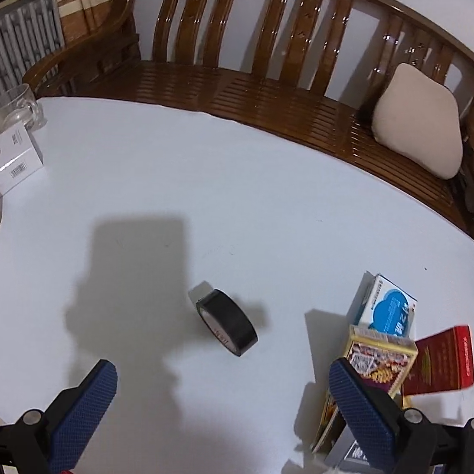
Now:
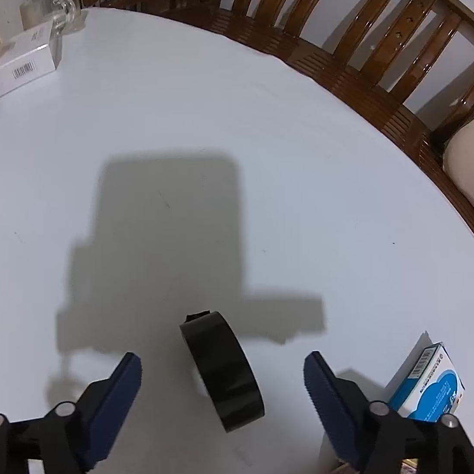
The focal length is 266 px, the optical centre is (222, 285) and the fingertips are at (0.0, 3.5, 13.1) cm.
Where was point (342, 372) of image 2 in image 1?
[307, 313]
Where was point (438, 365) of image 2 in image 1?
[380, 288]
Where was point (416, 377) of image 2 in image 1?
[366, 301]
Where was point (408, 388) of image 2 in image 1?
[362, 310]
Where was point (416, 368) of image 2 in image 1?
[366, 296]
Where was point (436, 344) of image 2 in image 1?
[376, 275]
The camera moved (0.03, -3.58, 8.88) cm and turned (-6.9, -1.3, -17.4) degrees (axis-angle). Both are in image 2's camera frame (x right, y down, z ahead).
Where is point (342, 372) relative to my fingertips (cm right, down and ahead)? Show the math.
In image 1: (307, 313)
Lens distortion: too large to triangulate
Depth: about 15.3 cm
Right of the camera: about 7.7 cm
Down from the camera: about 5.6 cm
From the fingertips = (right, down, depth) - fingertips = (7.7, 5.6, 15.3) - (0.0, 3.5, 13.1) = (7.7, 2.1, 2.2) cm
If I closed now, would that point be between the fingertips? no
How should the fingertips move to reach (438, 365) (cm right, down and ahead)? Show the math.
In image 1: (380, 288)
Lens distortion: too large to triangulate
Depth: about 14.3 cm
Right of the camera: about 16.0 cm
Down from the camera: about 5.9 cm
From the fingertips = (right, down, depth) - fingertips = (16.0, 5.9, 14.3) - (0.0, 3.5, 13.1) = (16.0, 2.4, 1.2) cm
If I closed now, would that point be between the fingertips? no
